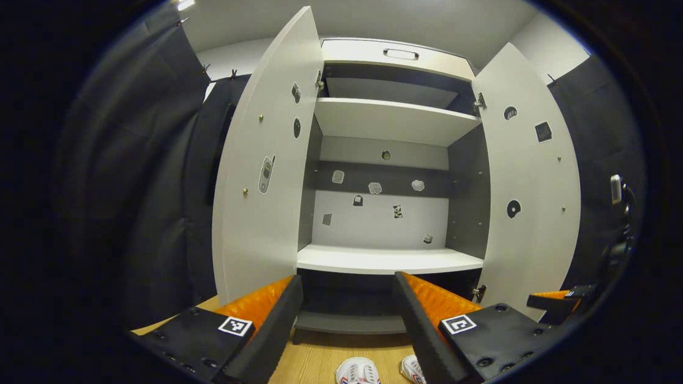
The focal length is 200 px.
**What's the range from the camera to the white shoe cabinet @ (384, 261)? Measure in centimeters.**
44.7 cm

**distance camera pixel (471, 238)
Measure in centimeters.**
45.1 cm

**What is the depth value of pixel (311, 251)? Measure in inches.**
20.5 in

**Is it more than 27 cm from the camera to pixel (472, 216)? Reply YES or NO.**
YES

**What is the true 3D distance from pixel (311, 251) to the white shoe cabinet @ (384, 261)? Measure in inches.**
8.0 in

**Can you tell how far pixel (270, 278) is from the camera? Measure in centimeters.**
26.7 cm

